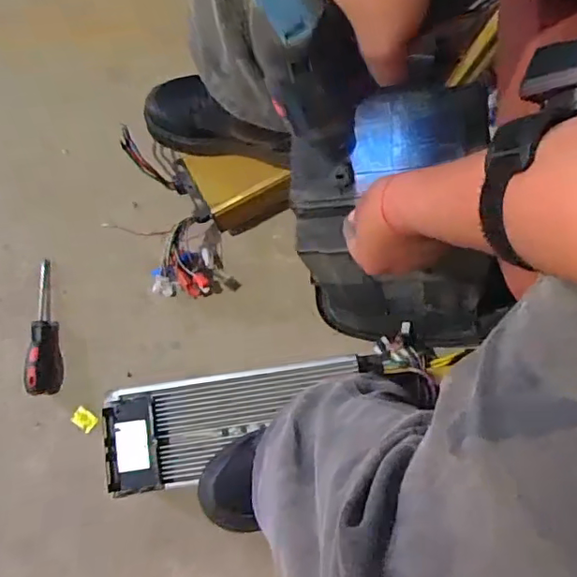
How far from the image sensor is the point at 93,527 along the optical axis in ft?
2.29

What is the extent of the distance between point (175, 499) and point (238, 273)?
1.071 feet

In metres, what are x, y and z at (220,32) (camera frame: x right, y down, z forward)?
(-0.073, -0.275, 0.584)

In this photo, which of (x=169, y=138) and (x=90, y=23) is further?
(x=90, y=23)

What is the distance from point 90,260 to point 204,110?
0.911 ft

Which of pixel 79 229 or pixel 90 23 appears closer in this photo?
pixel 79 229

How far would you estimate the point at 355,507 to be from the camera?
0.24m

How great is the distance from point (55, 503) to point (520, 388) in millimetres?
675

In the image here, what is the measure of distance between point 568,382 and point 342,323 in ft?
1.87

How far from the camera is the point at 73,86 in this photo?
34.48 inches

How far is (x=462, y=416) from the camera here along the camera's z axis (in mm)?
239

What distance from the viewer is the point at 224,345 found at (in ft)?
2.57

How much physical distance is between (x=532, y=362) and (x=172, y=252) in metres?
0.61

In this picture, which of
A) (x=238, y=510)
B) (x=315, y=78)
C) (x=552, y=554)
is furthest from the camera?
(x=238, y=510)

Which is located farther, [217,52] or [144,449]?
[144,449]

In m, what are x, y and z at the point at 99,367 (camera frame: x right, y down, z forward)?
(-0.263, 0.110, 0.757)

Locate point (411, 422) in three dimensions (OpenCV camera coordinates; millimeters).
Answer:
(70, 76, 309)

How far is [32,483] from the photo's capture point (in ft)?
2.37

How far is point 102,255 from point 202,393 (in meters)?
0.27

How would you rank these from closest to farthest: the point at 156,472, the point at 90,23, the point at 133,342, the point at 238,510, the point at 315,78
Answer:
the point at 315,78 < the point at 238,510 < the point at 156,472 < the point at 133,342 < the point at 90,23

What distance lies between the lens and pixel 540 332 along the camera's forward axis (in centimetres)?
24.1

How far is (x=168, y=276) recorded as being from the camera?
77.2cm

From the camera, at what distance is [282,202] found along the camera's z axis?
0.80 m
